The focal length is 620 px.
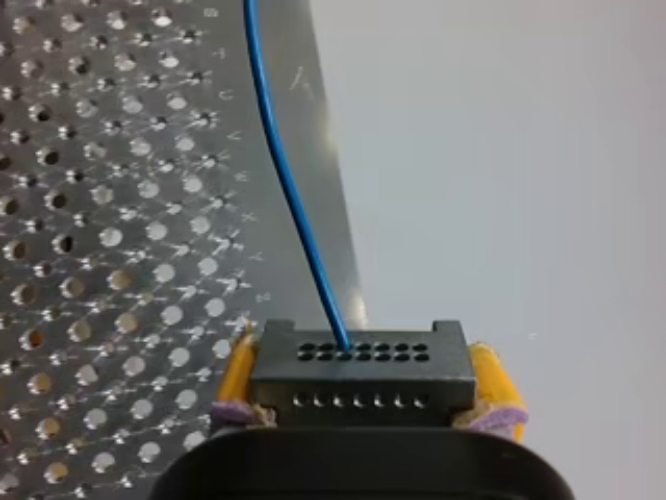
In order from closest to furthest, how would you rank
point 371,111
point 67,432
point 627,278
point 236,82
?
point 67,432, point 236,82, point 371,111, point 627,278

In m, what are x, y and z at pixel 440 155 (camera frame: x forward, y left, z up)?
(0.973, -0.167, 0.147)

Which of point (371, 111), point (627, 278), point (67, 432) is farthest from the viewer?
point (627, 278)

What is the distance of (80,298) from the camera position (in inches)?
11.32

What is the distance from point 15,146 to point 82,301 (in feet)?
0.243

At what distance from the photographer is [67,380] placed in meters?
0.284

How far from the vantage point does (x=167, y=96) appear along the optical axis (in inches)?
11.90

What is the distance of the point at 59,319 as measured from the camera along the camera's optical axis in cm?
28.5

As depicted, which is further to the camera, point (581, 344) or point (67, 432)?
point (581, 344)

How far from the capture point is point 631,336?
1026 mm

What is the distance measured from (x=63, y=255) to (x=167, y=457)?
0.338 feet

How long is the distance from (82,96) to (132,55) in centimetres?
3.0

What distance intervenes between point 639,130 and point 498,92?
11.46 inches

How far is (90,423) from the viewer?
0.931 feet

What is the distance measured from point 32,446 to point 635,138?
1.080 metres

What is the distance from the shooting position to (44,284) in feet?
0.935

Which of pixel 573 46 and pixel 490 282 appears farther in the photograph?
pixel 573 46

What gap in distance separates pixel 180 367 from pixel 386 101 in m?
0.725

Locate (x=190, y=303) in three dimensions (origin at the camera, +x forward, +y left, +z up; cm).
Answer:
(29.7, 6.7, -2.5)

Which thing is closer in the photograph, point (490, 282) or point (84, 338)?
point (84, 338)

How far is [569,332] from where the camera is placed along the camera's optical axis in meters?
0.991

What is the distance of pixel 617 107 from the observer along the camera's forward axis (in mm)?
1082

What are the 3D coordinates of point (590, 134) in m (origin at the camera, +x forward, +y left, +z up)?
(1.063, -0.439, 0.197)
